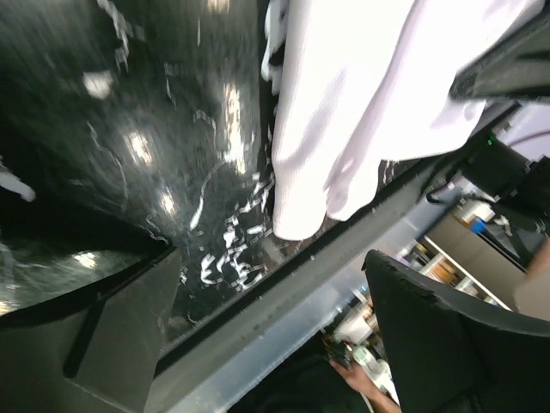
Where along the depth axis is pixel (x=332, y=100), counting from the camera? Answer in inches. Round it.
5
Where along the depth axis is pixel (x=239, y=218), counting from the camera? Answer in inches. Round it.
7
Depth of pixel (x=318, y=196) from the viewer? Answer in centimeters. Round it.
17
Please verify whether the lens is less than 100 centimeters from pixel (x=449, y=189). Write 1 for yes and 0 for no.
1
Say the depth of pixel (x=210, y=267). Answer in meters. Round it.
0.19
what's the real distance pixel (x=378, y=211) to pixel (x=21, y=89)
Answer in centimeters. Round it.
34
